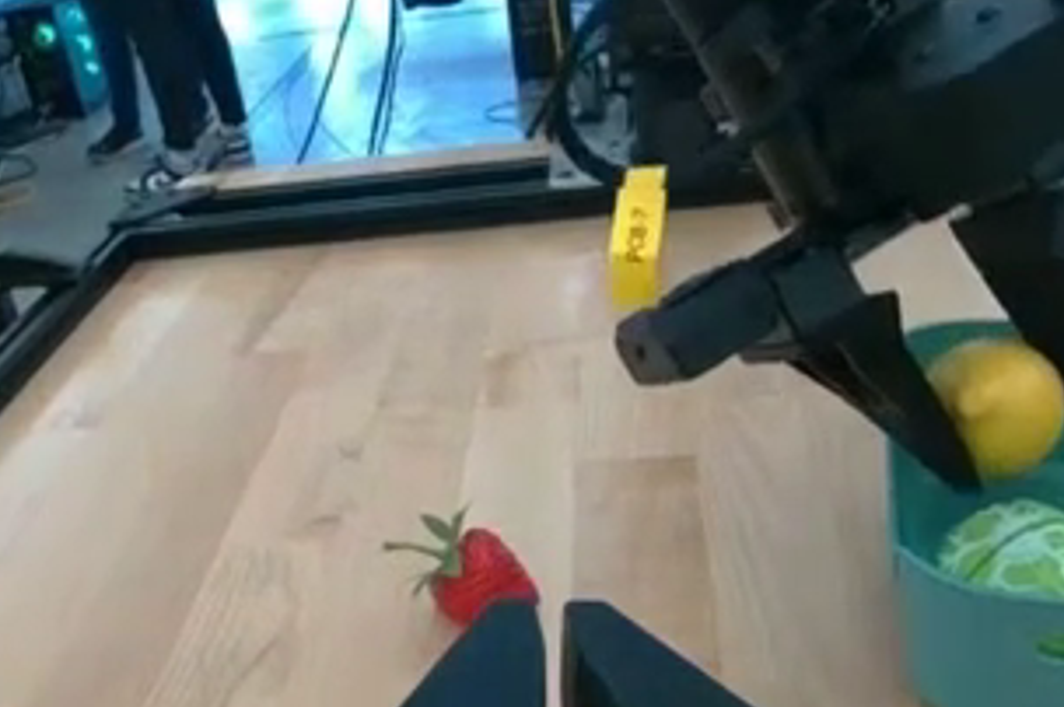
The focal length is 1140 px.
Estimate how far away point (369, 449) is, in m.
0.50
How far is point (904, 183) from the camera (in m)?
0.30
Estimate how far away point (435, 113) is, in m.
3.15
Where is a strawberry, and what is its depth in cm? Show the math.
Pixel: (481, 575)
Edges: (430, 591), (503, 543)
Apparent size = √((503 - 430)² + (591 - 543)²) = 87 px
Physical size ≈ 2.9 cm
Depth = focal length · physical size / apparent size = 1140 · 2.9 / 87 = 38.0 cm
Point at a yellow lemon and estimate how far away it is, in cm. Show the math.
Pixel: (992, 379)
Edges: (974, 340), (1038, 461)
Apparent size = √((1038 - 974)² + (461 - 340)²) = 137 px
Physical size ≈ 4.0 cm
Depth = focal length · physical size / apparent size = 1140 · 4.0 / 137 = 33.3 cm
